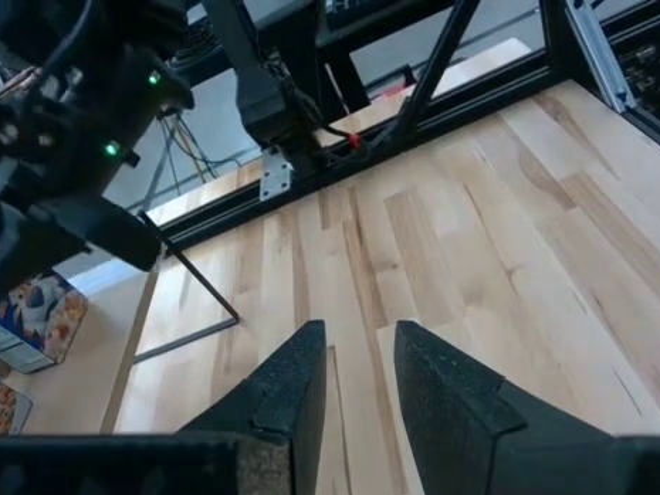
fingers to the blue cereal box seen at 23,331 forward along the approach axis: 224 mm
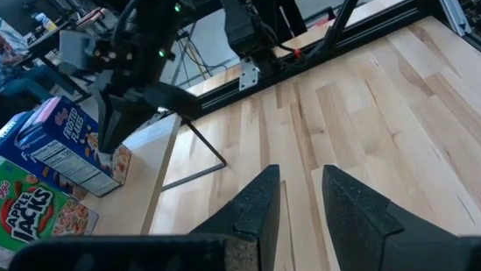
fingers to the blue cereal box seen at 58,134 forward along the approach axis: 211 mm
